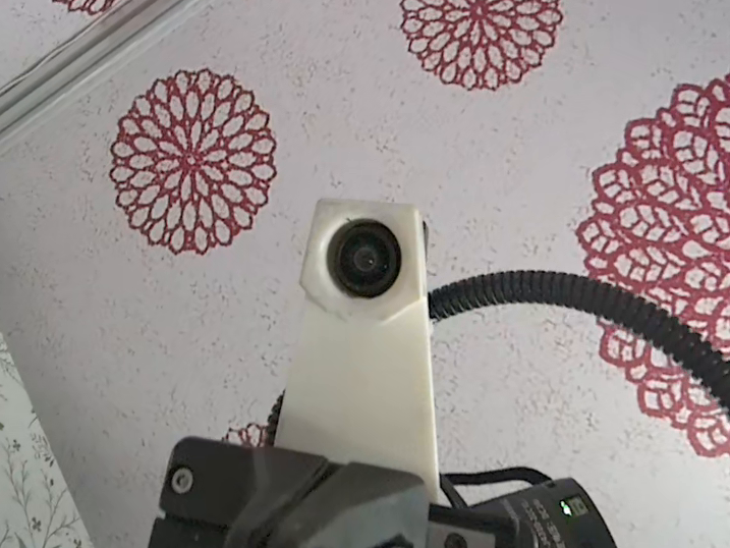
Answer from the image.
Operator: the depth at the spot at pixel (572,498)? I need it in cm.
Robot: 27.4 cm
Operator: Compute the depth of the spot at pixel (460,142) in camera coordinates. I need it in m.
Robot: 0.752 m
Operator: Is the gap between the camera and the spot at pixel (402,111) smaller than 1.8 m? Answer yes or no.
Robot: yes
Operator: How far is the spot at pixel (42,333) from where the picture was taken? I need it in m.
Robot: 0.793 m
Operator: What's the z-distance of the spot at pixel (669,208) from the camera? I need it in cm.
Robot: 73.4 cm
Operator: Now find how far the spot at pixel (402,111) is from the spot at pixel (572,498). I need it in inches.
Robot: 21.4 in
